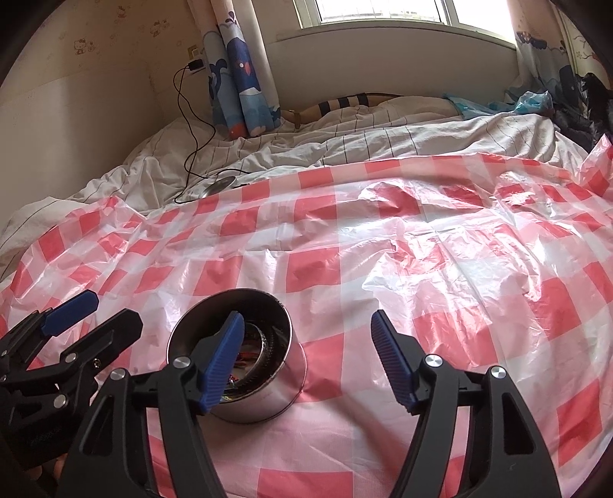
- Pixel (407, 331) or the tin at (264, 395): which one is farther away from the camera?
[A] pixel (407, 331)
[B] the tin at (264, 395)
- A
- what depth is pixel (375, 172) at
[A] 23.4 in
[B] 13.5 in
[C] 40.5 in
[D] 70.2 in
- B
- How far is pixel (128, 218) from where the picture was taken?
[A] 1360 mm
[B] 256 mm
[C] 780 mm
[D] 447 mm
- D
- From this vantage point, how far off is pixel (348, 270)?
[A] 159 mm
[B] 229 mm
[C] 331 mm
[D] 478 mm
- B
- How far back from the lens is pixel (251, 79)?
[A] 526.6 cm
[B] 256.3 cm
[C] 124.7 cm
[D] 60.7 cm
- D
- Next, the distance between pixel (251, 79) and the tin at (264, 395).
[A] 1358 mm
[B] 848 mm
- B
